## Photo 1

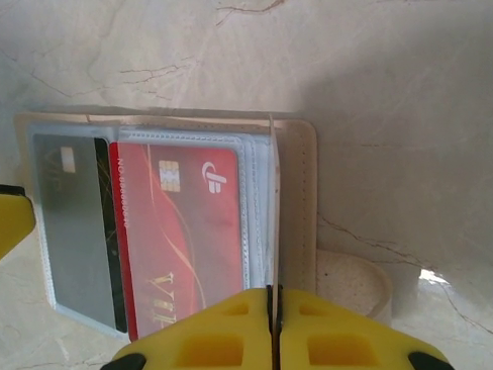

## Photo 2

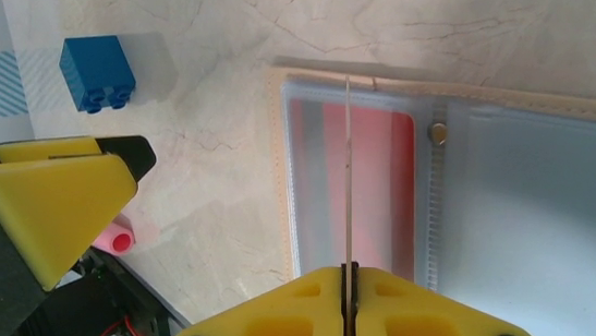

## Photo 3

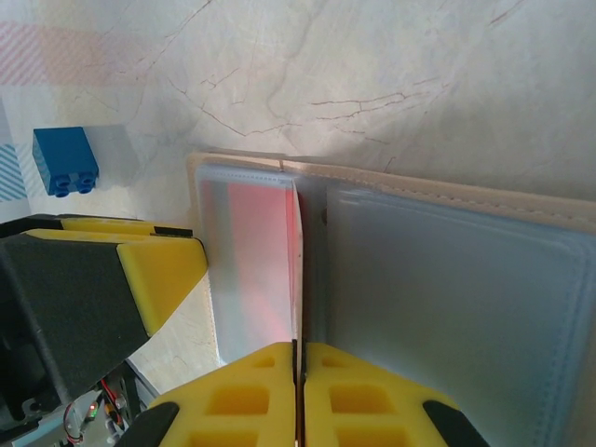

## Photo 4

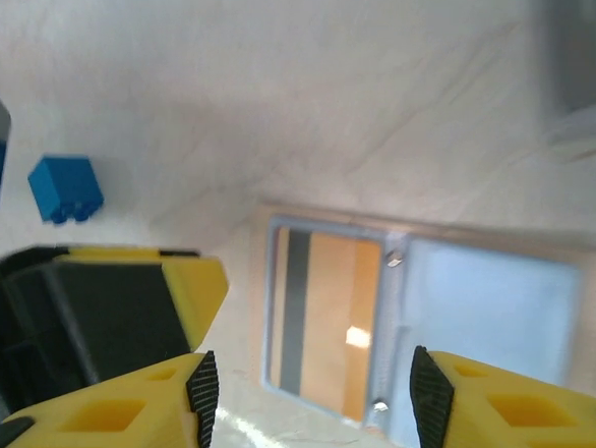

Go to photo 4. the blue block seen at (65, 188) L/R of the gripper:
left
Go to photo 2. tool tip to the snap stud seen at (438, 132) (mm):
59
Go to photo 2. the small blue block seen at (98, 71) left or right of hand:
left
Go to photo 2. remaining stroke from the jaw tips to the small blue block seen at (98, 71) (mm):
195
